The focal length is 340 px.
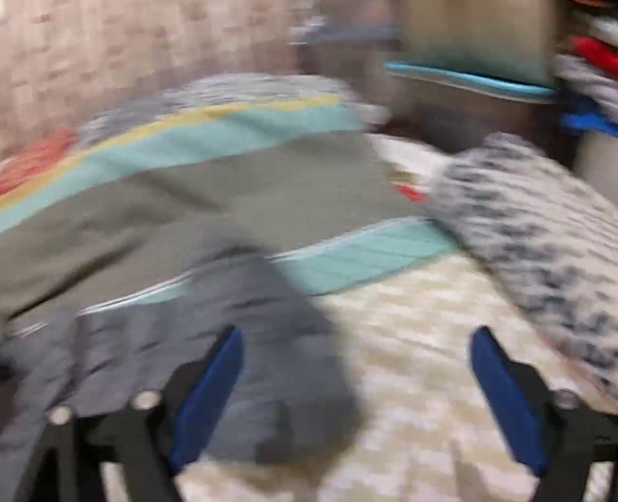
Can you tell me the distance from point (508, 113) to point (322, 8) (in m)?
0.982

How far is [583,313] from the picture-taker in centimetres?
18.7

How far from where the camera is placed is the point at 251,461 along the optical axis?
7.56 inches

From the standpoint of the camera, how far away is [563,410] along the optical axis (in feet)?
0.193

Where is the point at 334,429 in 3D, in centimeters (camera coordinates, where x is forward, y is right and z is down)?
(20.4, 1.4, 12.0)

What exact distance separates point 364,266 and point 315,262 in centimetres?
5.4

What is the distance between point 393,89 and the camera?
69.0 cm

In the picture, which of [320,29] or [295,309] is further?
[320,29]

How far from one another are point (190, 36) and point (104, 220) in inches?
36.00

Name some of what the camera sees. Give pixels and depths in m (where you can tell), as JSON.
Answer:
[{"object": "cream bedspread", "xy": [405, 474], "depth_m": 0.167}, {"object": "jacket", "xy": [286, 328]}]

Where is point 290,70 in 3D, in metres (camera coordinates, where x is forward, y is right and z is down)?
(1.228, -0.094, -0.729)

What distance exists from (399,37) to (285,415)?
78.5cm

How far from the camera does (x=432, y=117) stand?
0.599 meters

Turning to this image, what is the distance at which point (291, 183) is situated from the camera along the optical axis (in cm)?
50.7

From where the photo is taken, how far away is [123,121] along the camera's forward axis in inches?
22.00

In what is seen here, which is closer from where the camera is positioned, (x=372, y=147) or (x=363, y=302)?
(x=363, y=302)

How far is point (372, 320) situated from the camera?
0.920 ft
